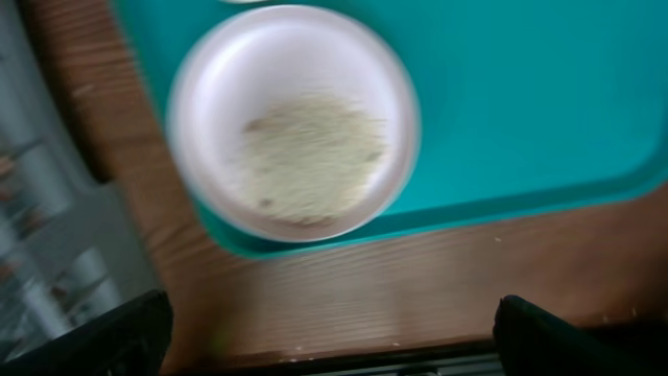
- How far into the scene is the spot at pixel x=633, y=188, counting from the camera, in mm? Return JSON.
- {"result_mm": 297}
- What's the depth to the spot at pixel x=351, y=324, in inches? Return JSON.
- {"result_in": 14.9}
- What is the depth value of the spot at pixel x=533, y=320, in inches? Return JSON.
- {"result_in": 3.1}
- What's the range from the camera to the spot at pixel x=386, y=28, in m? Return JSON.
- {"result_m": 0.248}
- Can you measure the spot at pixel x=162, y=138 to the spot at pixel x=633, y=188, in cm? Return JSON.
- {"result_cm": 41.2}
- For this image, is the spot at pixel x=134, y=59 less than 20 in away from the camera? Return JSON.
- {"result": true}
